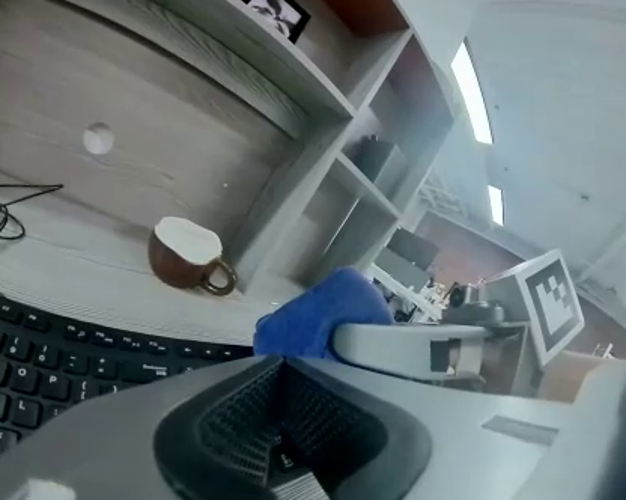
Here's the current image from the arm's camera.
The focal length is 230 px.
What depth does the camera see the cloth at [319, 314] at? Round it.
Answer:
~6 in
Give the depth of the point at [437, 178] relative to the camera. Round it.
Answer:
~166 in
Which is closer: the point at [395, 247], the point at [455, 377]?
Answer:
the point at [455, 377]
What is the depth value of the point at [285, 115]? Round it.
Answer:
~15 in
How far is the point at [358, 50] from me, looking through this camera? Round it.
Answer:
~14 in
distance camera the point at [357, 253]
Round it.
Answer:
~22 in
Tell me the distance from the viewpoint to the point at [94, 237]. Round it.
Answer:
~9 in
